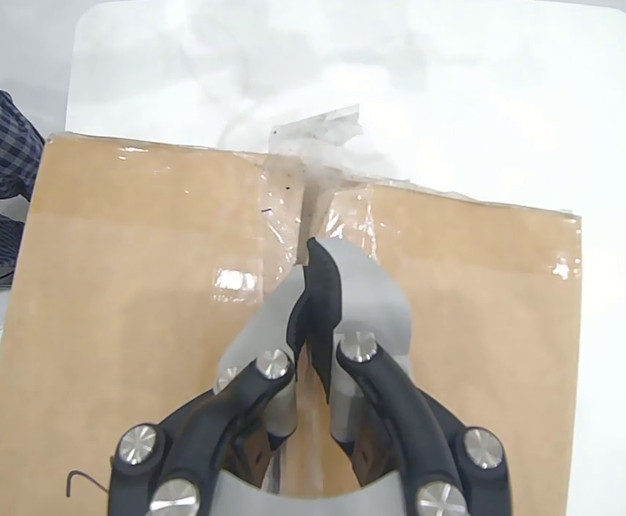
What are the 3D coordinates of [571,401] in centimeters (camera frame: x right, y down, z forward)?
(10.6, 5.9, 13.6)

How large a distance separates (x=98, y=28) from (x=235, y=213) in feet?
1.156

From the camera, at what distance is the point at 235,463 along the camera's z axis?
70 millimetres

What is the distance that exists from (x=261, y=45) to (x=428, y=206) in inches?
11.55

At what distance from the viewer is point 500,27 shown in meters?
0.352

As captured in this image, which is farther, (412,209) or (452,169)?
(452,169)

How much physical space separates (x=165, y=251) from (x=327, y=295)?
7.4cm

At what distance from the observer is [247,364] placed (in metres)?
0.084

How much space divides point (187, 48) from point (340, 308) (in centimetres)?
36.2

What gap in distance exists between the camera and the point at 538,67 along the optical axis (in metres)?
0.346

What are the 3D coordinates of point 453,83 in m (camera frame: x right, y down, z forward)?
(0.138, -0.176, 0.343)

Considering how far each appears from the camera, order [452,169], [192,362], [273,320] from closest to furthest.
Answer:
[273,320], [192,362], [452,169]

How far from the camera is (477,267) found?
14.4 centimetres

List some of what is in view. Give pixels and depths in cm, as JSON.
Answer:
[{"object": "box", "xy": [143, 243], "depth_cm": 14.0}]

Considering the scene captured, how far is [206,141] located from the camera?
0.333m

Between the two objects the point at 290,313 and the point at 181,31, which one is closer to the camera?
the point at 290,313

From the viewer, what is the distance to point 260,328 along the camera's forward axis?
0.097m

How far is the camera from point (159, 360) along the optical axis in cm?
13.5
